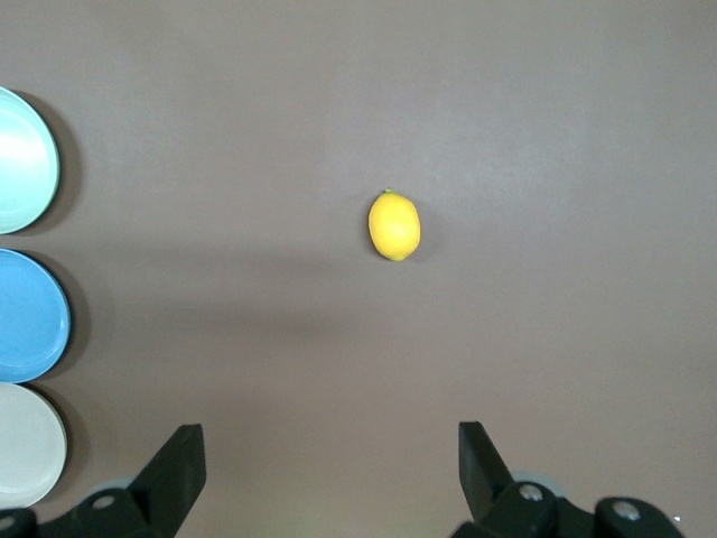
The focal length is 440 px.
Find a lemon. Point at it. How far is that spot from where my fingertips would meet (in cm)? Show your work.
Where the fingertips would meet: at (332, 428), depth: about 16.4 cm
Lemon: at (394, 224), depth: about 51.9 cm
Forward = object depth - fingertip depth = 51.9 - 16.4 = 35.5 cm
Right of the fingertips: about 5.1 cm
Down from the fingertips: about -11.5 cm
Distance = sqrt(forward^2 + right^2 + down^2) = sqrt(35.5^2 + 5.1^2 + (-11.5)^2) = 37.7 cm
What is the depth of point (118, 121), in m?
0.57
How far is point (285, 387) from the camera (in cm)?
62.2
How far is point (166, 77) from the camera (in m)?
0.56
